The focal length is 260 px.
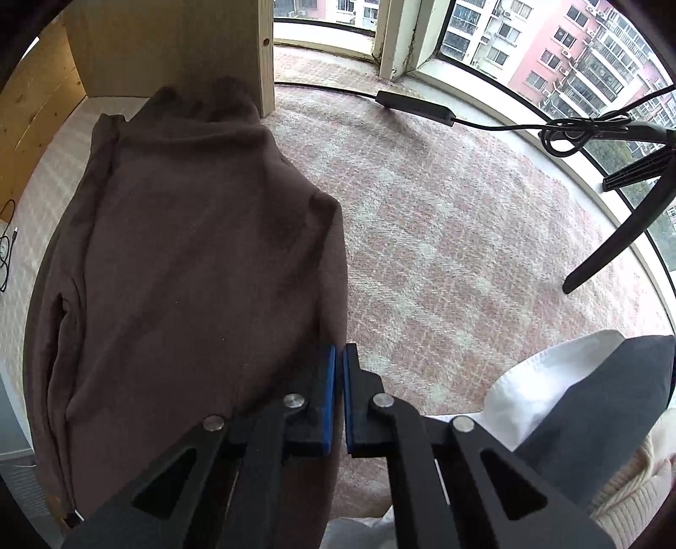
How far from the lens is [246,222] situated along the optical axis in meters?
0.162

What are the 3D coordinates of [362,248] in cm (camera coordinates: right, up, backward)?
(1.5, 2.1, -17.2)

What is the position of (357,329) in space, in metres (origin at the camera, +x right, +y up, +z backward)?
(0.011, -0.030, -0.161)

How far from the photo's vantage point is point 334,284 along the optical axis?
0.150m

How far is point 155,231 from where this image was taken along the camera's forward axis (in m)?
0.156

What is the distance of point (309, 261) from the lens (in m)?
0.156

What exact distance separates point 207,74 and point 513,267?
0.325m

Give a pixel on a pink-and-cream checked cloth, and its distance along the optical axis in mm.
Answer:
[444, 236], 177 mm

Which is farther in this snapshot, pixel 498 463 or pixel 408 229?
pixel 408 229

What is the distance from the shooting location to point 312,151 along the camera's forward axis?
7.36 inches

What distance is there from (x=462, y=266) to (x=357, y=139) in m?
0.129

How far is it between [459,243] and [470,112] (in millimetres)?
159

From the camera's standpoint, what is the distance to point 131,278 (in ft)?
0.485

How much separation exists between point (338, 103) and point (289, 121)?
0.163 feet

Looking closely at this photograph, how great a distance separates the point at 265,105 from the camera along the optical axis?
18.8 cm

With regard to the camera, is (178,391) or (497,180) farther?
(497,180)

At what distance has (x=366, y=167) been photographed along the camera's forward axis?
185 mm

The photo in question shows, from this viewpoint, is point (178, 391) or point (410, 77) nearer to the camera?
point (178, 391)
